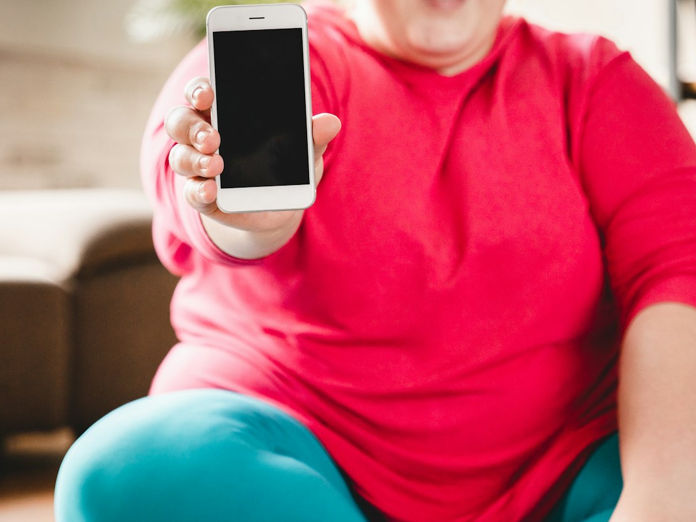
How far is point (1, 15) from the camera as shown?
336cm

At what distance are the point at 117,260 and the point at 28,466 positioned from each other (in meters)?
0.39

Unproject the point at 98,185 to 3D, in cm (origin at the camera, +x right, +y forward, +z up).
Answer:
(-71, 367, 22)

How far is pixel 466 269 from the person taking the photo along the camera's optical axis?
955 millimetres

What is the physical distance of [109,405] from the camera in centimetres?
222

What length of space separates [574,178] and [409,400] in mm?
219

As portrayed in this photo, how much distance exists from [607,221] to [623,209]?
0.08 feet

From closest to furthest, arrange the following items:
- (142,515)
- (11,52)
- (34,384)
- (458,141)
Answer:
(142,515) < (458,141) < (34,384) < (11,52)

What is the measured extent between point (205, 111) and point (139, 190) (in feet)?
9.68

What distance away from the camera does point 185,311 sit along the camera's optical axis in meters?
1.06

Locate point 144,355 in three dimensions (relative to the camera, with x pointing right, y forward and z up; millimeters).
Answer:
(-356, 2266, -165)

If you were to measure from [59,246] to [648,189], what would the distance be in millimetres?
1441

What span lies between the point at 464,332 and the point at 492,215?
92 millimetres

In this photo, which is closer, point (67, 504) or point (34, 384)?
point (67, 504)

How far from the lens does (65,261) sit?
219cm

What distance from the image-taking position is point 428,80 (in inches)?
40.5

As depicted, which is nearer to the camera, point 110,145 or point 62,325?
point 62,325

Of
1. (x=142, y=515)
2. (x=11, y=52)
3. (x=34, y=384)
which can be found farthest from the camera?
(x=11, y=52)

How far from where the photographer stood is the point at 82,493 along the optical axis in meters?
0.86

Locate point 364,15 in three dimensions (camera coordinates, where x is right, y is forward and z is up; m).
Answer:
(0.01, 1.05, 0.20)

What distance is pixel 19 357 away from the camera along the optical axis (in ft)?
6.89

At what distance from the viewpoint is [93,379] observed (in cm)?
220

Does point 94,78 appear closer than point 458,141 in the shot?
No
